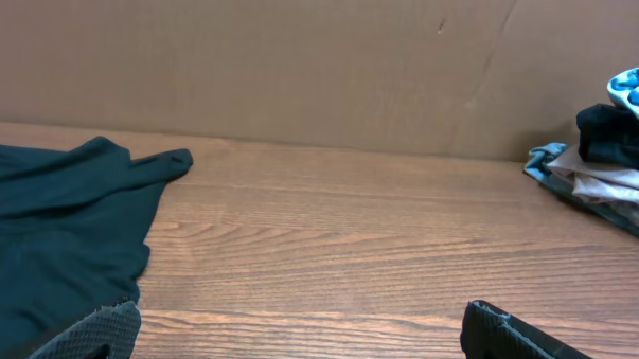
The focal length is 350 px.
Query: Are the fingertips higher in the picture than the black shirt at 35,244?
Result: No.
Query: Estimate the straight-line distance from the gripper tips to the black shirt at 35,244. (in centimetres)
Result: From the fingertips, the distance to the black shirt at 35,244 comes to 31.8 centimetres.
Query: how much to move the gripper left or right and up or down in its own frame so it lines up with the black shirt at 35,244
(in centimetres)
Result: Aligning the claw with the black shirt at 35,244 in the gripper's frame takes 23.8 centimetres left and 10.5 centimetres down.
